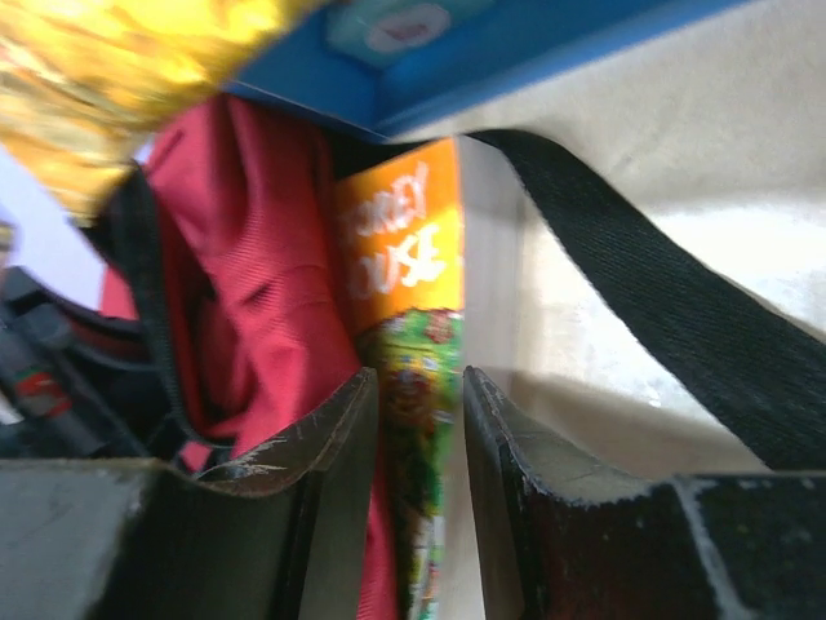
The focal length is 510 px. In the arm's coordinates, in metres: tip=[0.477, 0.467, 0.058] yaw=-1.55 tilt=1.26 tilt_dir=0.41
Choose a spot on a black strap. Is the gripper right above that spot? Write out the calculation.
Black strap: pixel (755, 371)
Spot straight below the gripper: (447, 381)
Offset right in the picture: about 0.078 m
Offset up in the picture: about -0.002 m
Picture right, in the arm's axes = (cos(yaw), sin(yaw)) = (cos(-1.55), sin(-1.55)) = (0.021, -1.000)
Picture up, in the arm's axes = (-sin(yaw), cos(yaw)) = (1.000, 0.021)
Move = offset right * picture right + offset up * picture up = 0.078 * (0.021, -1.000) + (-0.002) * (1.000, 0.021) = (0.000, -0.078) m
New position = tip + move = (0.477, 0.467) + (0.000, -0.078) = (0.477, 0.389) m
Distance to move = sqrt(0.000^2 + (-0.078)^2) = 0.078 m
Lined up (within 0.02 m)? 0.078 >= 0.02, so no
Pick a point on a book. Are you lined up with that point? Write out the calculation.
Book: pixel (429, 218)
Spot straight below the gripper: (447, 381)
Offset right in the picture: about -0.002 m
Offset up in the picture: about 0.052 m
Picture right, in the arm's axes = (cos(yaw), sin(yaw)) = (cos(-1.55), sin(-1.55)) = (0.021, -1.000)
Picture up, in the arm's axes = (-sin(yaw), cos(yaw)) = (1.000, 0.021)
Move = offset right * picture right + offset up * picture up = -0.002 * (0.021, -1.000) + 0.052 * (1.000, 0.021) = (0.052, 0.003) m
New position = tip + move = (0.477, 0.467) + (0.052, 0.003) = (0.529, 0.470) m
Distance to move = sqrt(0.052^2 + 0.003^2) = 0.052 m
Lined up (within 0.02 m)? 0.052 >= 0.02, so no
